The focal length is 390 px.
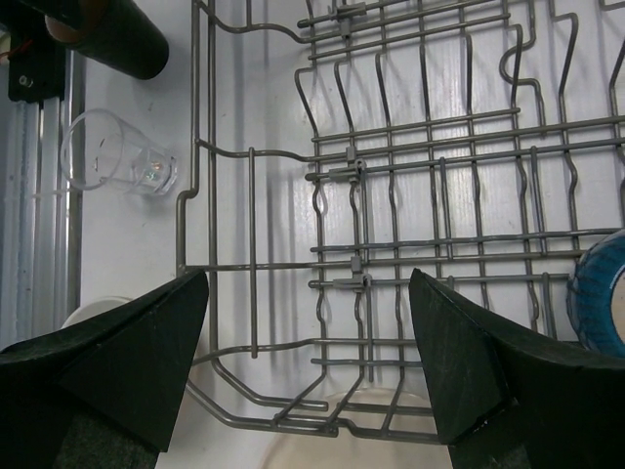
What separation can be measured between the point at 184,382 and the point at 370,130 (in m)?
0.23

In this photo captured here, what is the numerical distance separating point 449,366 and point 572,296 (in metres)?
0.15

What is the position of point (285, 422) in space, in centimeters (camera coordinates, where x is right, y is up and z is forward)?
(-1.8, -10.1, 20.4)

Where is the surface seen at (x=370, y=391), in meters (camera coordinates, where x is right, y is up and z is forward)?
(0.036, -0.113, 0.273)

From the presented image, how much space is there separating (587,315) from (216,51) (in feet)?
1.14

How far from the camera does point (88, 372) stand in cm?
7.5

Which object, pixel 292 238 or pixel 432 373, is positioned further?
pixel 292 238

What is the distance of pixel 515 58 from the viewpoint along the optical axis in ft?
0.89

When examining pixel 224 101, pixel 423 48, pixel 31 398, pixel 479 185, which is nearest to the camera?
pixel 31 398

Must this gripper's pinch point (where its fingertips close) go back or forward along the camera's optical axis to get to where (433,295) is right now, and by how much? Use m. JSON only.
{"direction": "back", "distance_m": 0.033}

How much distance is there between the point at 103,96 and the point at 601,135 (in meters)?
0.44

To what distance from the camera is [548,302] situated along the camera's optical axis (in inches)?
9.65

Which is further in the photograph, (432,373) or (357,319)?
(357,319)

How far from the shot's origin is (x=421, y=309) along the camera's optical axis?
129 millimetres

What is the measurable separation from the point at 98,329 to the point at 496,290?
24.2 cm

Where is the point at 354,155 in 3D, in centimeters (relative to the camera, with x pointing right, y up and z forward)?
(2.7, 5.8, 29.4)

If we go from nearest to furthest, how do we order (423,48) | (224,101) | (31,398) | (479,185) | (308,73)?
(31,398), (479,185), (423,48), (308,73), (224,101)

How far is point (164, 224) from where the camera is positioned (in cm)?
34.9

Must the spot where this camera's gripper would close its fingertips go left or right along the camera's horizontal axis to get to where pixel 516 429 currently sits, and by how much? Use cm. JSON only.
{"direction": "right", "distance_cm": 4.0}

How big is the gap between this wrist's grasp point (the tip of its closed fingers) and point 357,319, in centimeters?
14.5

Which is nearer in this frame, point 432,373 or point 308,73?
point 432,373

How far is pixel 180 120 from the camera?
356 millimetres

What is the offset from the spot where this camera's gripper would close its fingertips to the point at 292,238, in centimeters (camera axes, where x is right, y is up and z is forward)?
(-1.7, 1.3, 15.9)

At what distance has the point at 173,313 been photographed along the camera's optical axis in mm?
116

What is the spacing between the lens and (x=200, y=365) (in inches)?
12.70

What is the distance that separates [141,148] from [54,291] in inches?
7.49

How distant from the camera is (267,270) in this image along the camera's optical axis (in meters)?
0.31
